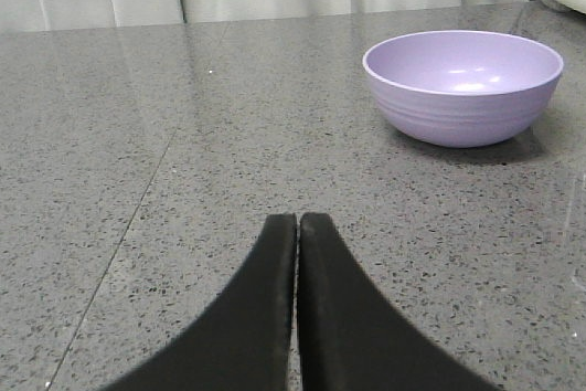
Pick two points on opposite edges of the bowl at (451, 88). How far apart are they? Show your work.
Real size ≈ 11.9 cm
Endpoints: (370, 88), (554, 88)
Apparent size = 554 - 370 = 184 px
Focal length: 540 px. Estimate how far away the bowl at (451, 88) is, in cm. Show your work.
Distance = focal length · real size / apparent size = 540 · 11.9 / 184 = 34.9 cm
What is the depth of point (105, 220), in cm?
33.3
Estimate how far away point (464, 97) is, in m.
0.344
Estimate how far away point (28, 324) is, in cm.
26.0
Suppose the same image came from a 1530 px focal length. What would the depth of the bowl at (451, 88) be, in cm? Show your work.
Distance = focal length · real size / apparent size = 1530 · 11.9 / 184 = 99.0 cm
